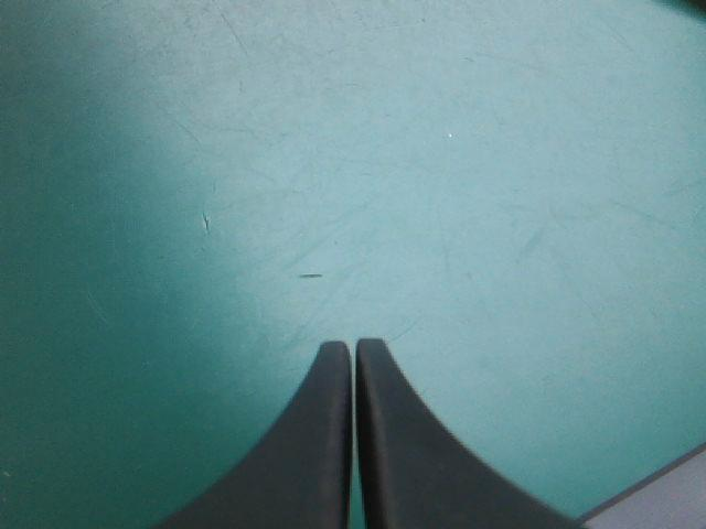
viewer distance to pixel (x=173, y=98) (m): 0.251
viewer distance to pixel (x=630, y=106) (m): 0.266
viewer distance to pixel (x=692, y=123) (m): 0.265
